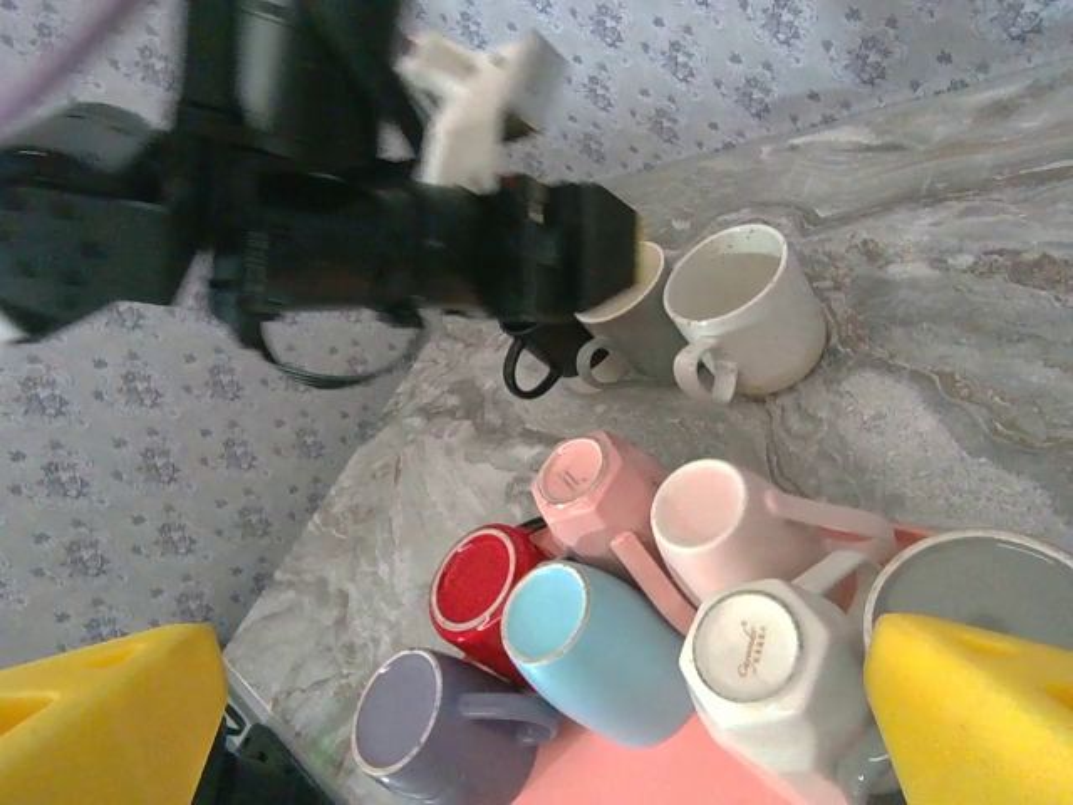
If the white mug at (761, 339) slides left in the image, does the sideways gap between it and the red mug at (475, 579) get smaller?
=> Yes.
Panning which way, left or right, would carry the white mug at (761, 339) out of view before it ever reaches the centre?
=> Left.
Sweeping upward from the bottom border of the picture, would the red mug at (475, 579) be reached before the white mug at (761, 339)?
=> Yes.
